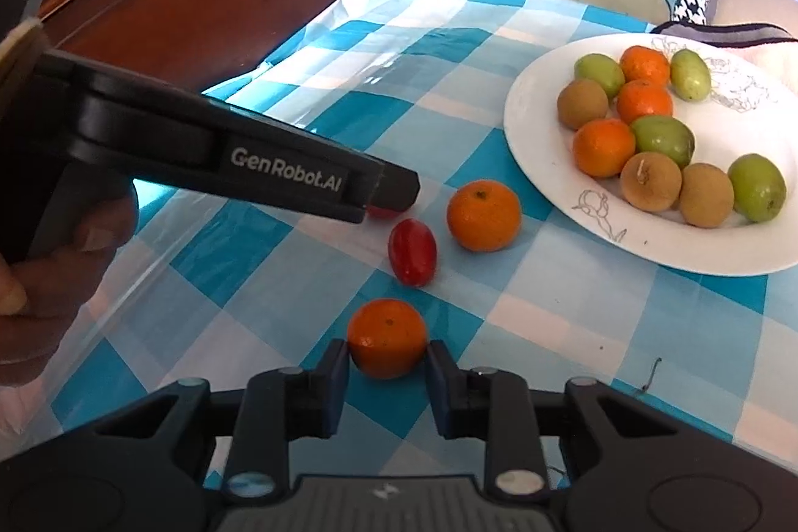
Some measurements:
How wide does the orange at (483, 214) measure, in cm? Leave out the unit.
3.2

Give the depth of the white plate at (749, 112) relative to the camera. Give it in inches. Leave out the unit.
8.0

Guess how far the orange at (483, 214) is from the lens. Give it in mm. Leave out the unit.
183

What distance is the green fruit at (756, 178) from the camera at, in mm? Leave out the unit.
148

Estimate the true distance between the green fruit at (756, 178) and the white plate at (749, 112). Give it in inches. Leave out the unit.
3.8

